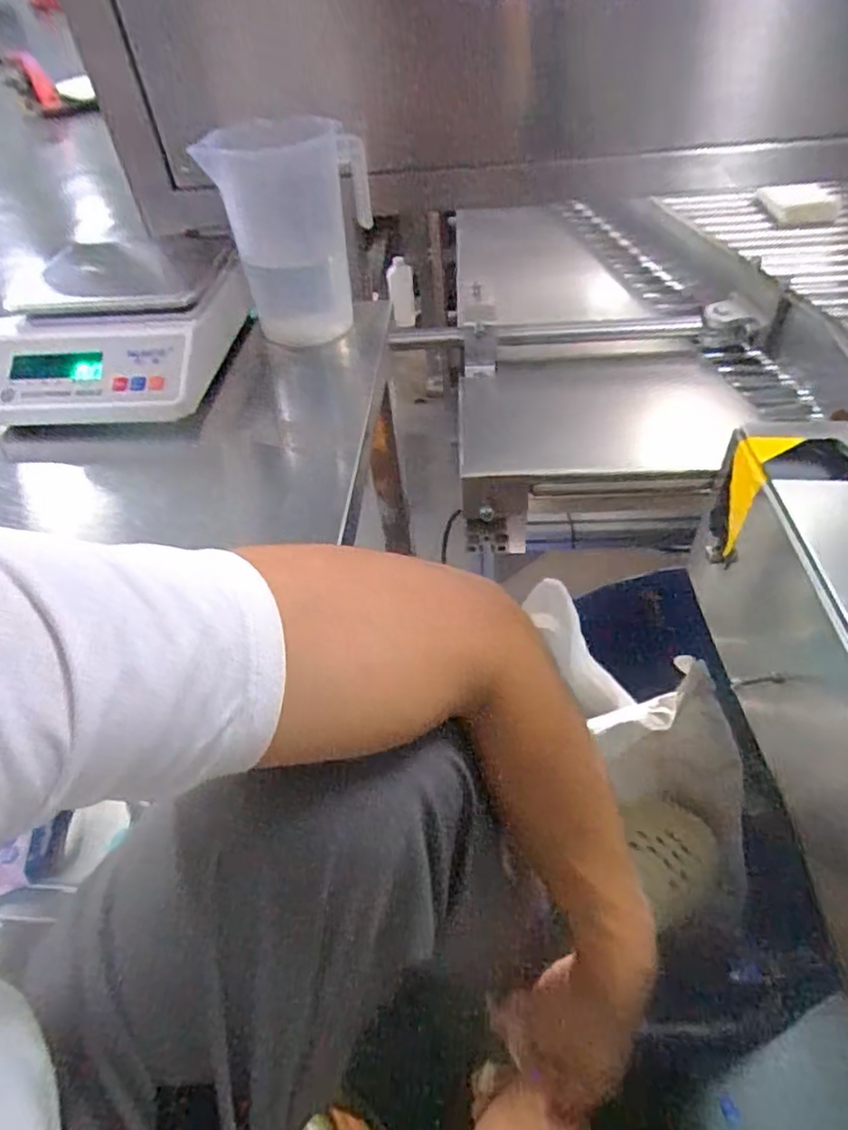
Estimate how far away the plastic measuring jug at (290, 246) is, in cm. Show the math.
Edges: (286, 118), (285, 346)
Physical size ≈ 22.6 cm
Apparent size = sqrt((286 - 285)^2 + (346 - 118)^2) = 228 px
Focal length ≈ 650 px
Depth = focal length * physical size / apparent size = 650 * 22.6 / 228 = 64.4 cm
